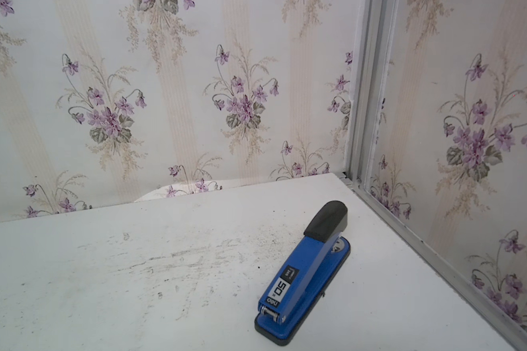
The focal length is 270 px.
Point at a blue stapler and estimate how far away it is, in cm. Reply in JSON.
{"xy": [298, 285], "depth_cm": 23.8}
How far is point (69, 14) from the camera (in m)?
0.378
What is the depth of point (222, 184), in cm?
52.4
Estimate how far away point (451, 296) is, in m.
0.272
